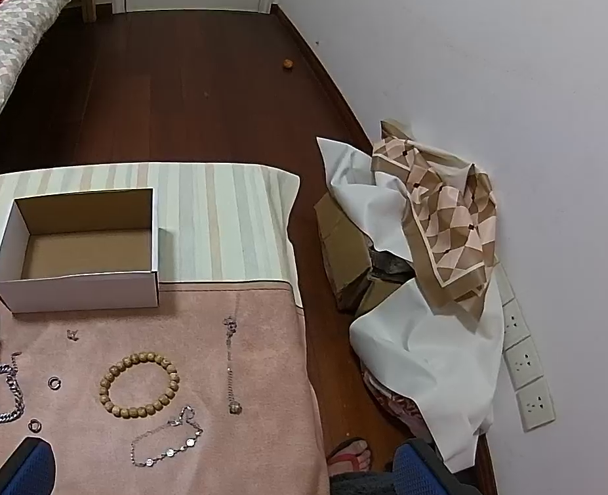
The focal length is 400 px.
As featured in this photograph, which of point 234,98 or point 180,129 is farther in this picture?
point 234,98

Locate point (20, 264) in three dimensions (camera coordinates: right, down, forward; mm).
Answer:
(-335, 7, 398)

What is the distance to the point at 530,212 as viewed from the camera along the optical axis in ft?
2.47

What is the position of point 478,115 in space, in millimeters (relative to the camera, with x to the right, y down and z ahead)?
(424, -325, 872)

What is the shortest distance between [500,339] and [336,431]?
423 mm

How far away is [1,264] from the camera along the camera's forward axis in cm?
34.4

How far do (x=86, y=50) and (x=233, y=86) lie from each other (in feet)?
2.59

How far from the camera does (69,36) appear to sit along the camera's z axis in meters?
1.70

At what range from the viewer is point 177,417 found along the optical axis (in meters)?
0.36

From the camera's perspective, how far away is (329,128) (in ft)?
5.06

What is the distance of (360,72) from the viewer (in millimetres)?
1411

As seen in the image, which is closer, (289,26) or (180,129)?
(180,129)

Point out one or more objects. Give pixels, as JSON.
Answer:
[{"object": "bead bracelet", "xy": [139, 385]}, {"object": "fine bracelet", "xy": [167, 438]}]

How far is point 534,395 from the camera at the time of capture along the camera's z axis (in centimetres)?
71.1

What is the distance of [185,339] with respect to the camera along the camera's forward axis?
414mm

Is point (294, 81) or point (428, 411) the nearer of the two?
point (428, 411)

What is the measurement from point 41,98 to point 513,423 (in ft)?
6.19

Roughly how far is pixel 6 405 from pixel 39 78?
1.66 m
